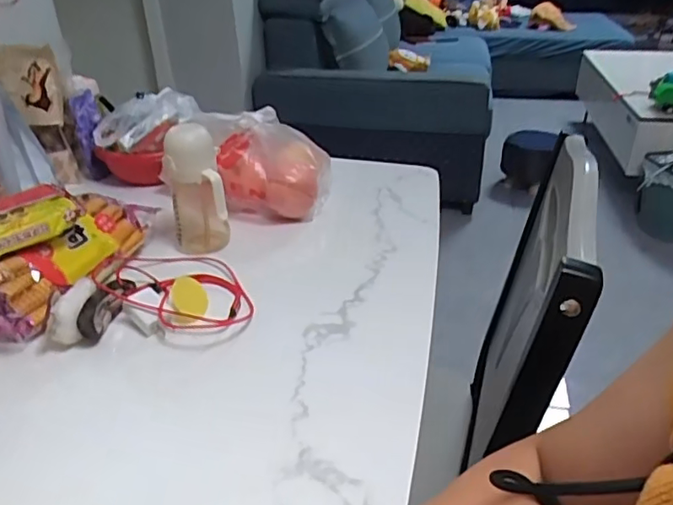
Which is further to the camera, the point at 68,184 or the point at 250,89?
the point at 250,89

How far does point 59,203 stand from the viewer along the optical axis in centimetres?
68.5

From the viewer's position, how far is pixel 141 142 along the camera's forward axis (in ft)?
3.066

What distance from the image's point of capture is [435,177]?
0.997 meters

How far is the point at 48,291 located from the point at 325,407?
342 mm

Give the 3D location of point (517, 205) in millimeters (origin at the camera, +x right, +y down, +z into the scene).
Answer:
(794, -205, 2490)

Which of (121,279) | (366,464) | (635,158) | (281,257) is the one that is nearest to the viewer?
(366,464)

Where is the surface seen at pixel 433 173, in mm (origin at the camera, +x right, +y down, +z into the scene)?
(174, -140, 1011)

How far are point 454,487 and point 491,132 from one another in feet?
7.635

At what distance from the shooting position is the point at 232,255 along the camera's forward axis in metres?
0.780

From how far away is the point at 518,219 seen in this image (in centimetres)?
238.7

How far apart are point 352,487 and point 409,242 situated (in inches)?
16.66

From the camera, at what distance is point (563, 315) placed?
0.461 meters

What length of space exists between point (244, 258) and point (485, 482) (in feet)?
1.592

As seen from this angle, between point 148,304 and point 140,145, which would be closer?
point 148,304

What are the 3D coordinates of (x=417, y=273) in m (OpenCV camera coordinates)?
(0.106, 0.027, 0.745)

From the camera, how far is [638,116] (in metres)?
2.313

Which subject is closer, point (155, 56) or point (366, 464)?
point (366, 464)

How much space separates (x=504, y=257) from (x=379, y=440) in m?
1.836

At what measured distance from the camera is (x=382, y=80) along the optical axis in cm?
218.7

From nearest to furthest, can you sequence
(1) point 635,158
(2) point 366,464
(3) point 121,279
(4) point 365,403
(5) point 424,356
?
(2) point 366,464 → (4) point 365,403 → (5) point 424,356 → (3) point 121,279 → (1) point 635,158

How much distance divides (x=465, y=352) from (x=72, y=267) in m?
1.455

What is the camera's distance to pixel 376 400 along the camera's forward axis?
21.65 inches
